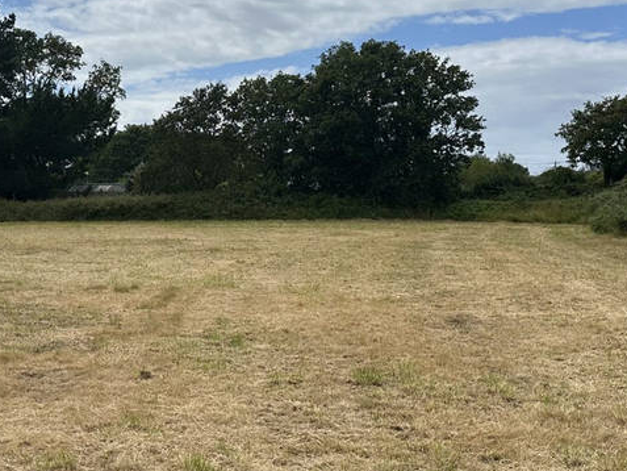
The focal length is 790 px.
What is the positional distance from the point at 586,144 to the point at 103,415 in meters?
33.6

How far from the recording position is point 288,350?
23.8 ft

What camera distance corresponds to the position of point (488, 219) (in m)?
36.5

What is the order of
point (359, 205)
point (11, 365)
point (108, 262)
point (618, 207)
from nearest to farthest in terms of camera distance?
point (11, 365) < point (108, 262) < point (618, 207) < point (359, 205)

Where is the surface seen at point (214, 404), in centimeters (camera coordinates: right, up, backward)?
(-68, -115, -543)

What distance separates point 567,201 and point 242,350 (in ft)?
110

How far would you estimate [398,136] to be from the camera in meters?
38.3

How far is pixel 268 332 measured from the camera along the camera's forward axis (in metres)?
8.06

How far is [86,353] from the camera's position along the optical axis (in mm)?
7010

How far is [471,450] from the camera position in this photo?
15.2 feet

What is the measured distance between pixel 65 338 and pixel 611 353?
502cm

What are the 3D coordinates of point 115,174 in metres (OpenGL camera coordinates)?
(-15.01, 4.60, -58.22)

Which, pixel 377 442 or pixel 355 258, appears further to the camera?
pixel 355 258

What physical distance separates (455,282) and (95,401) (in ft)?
26.0

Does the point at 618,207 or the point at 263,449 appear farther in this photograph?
the point at 618,207

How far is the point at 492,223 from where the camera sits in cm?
3464

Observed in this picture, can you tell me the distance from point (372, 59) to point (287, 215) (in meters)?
8.73

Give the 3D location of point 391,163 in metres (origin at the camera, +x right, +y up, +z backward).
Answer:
(3.56, 3.41, -37.63)

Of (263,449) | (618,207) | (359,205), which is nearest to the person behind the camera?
(263,449)

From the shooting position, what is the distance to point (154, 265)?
14527 mm

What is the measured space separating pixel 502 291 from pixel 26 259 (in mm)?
9070

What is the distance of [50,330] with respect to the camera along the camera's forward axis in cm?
796

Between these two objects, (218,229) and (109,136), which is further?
(109,136)
